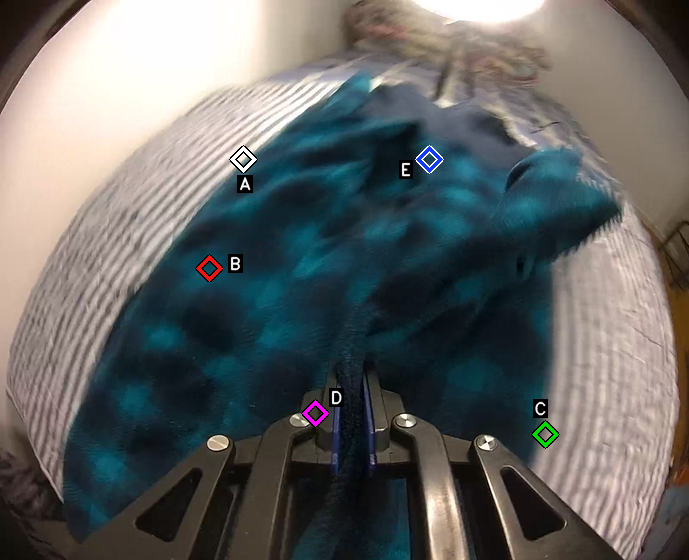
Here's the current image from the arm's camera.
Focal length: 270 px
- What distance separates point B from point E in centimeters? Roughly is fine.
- About 22 centimetres.
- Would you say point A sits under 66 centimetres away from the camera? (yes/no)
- Yes.
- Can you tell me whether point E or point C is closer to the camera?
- Point C.
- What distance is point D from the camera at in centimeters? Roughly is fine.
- About 9 centimetres.
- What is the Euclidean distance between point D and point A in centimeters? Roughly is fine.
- About 29 centimetres.
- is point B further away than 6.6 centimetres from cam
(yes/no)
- Yes.
